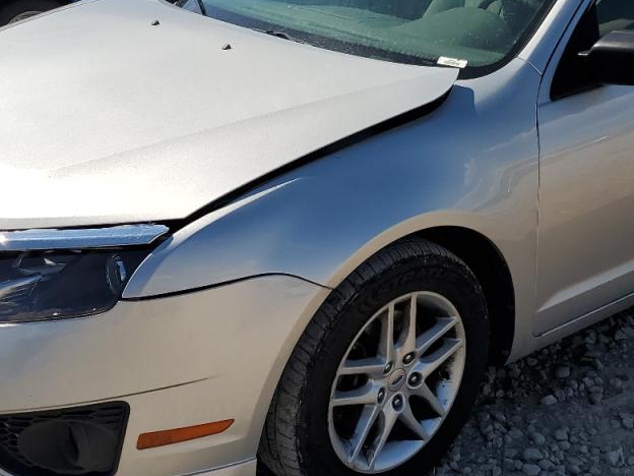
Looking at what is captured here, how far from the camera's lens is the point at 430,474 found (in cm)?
302

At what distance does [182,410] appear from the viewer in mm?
2385

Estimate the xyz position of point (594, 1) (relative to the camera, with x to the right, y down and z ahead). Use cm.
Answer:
(86, -73, 306)

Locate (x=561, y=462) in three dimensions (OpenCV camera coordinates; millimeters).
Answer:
(750, 686, 3121)

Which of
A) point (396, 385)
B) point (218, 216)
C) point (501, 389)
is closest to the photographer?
point (218, 216)

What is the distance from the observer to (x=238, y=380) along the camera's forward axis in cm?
241

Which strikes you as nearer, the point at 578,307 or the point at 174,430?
the point at 174,430

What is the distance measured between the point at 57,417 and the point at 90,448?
117mm

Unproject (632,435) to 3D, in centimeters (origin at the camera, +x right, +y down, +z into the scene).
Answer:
(102, 64, 327)

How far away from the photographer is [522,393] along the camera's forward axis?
3468 mm

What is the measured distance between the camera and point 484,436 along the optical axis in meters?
3.22

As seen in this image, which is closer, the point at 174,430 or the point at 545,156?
the point at 174,430

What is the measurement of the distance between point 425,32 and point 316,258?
41.7 inches

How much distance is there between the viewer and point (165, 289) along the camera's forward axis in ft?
7.47

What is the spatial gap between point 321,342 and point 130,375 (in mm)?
464

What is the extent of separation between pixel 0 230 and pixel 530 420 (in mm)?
1820

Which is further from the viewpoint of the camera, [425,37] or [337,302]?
[425,37]

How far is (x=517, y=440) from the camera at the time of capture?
3.21 m

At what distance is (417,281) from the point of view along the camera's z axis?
2655 mm

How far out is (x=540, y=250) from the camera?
296 centimetres

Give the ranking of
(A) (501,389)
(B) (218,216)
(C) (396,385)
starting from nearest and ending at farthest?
(B) (218,216) → (C) (396,385) → (A) (501,389)

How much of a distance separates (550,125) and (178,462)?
139cm

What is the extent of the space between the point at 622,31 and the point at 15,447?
6.59 feet
